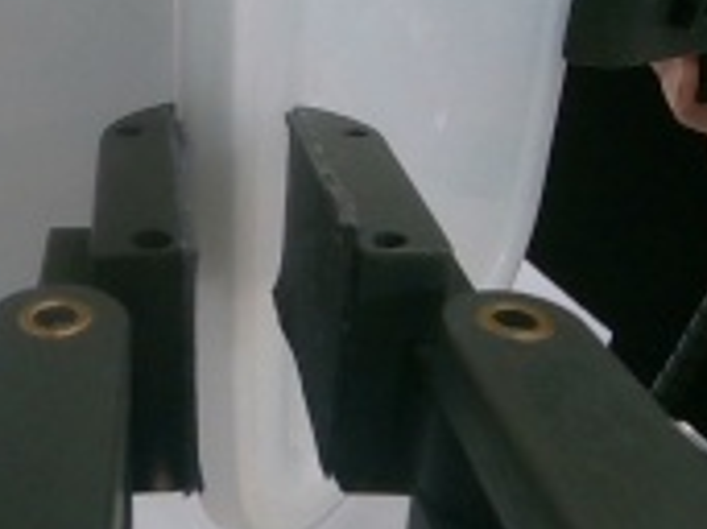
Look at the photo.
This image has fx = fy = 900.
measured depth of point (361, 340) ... 8.2 centimeters.
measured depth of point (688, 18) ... 19.3 centimeters.
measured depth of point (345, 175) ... 9.3 centimeters.
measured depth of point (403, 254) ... 7.9 centimeters.
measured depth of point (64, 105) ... 12.6 centimeters.
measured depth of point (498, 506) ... 6.5 centimeters.
